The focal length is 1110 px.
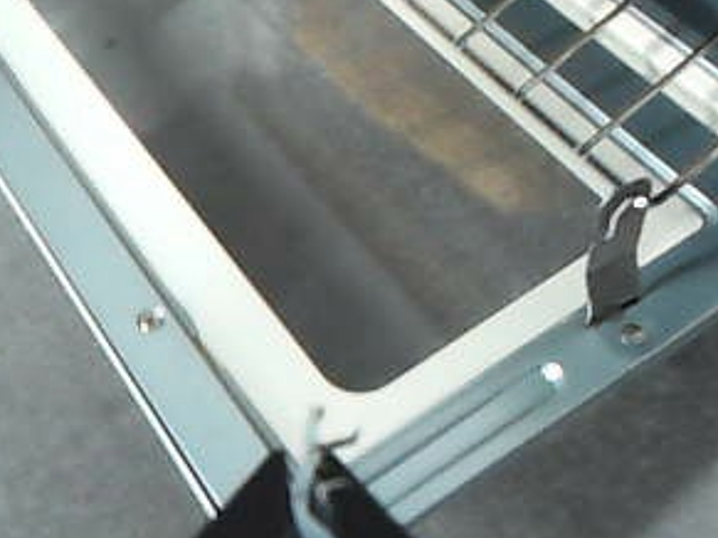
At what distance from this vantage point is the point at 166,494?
1.145ft

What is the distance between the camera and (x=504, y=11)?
377mm

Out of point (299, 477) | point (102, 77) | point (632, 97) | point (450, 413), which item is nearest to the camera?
point (299, 477)

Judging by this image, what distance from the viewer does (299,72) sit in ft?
1.32

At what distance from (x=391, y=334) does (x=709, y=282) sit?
0.10 meters

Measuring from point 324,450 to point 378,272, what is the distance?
0.763 ft

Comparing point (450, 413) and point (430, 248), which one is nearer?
point (450, 413)

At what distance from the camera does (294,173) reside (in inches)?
15.17

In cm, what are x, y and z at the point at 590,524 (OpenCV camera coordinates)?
(6.3, 7.0, 30.8)

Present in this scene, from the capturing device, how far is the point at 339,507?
111 millimetres

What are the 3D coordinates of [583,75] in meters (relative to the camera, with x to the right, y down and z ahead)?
(0.072, -0.062, 0.361)

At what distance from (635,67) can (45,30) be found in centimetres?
19.0

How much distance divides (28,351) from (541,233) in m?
0.18

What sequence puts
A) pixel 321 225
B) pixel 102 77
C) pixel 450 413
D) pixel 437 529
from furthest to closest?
pixel 102 77 → pixel 321 225 → pixel 437 529 → pixel 450 413

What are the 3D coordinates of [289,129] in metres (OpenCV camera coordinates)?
(-0.025, -0.050, 0.394)

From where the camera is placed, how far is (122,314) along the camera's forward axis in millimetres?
301

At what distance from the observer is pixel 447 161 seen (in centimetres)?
36.9

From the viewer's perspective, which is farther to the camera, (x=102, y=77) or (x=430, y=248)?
(x=102, y=77)

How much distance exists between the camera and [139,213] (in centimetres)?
32.2

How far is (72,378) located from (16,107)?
9.5cm

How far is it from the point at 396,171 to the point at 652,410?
0.380 ft

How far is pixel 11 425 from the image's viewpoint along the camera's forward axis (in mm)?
377

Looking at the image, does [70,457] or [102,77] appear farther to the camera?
[102,77]
